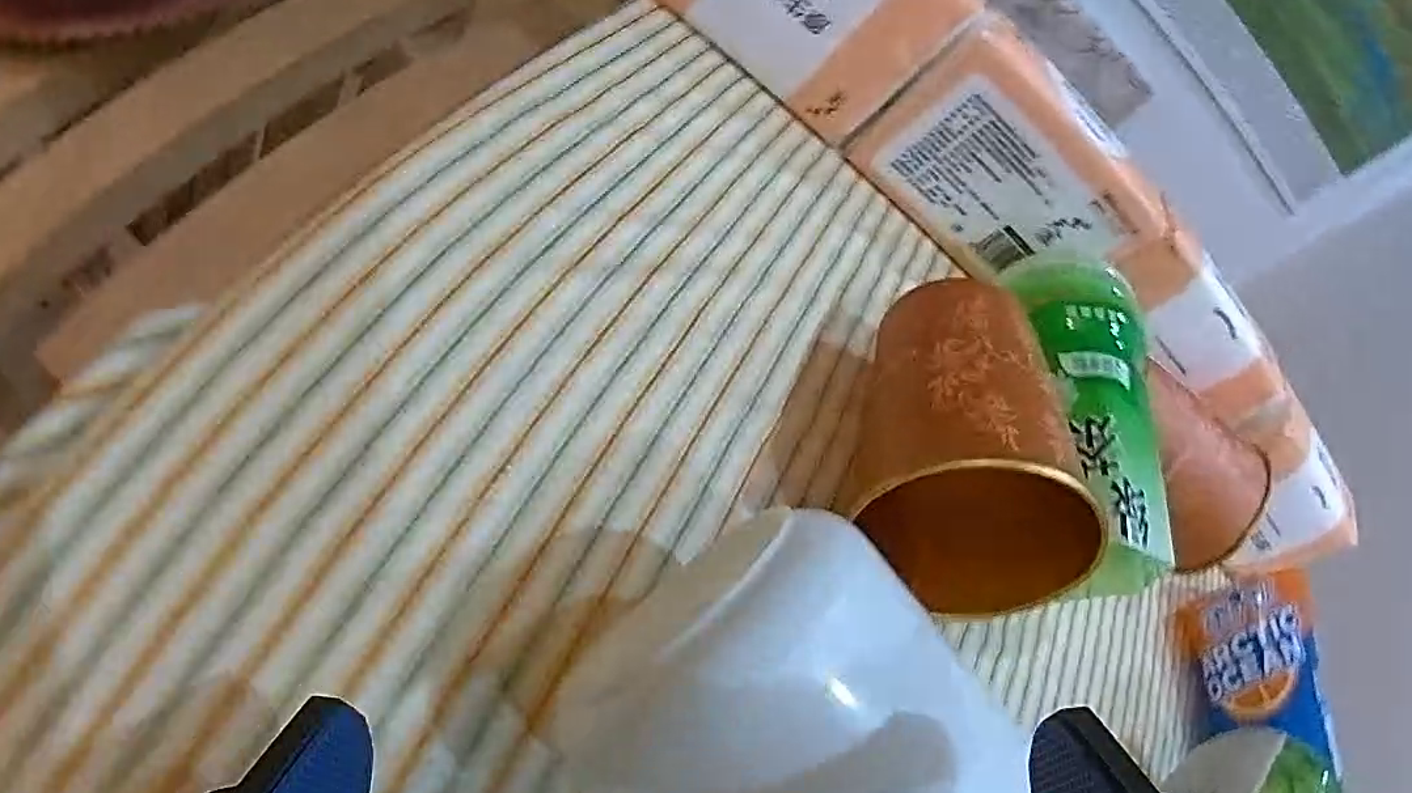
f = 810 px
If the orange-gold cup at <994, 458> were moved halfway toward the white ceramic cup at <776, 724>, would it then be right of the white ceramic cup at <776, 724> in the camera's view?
Yes

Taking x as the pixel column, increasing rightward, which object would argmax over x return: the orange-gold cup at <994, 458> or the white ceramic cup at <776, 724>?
The orange-gold cup

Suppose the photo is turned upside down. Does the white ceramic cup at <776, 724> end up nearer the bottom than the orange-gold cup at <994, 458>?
No

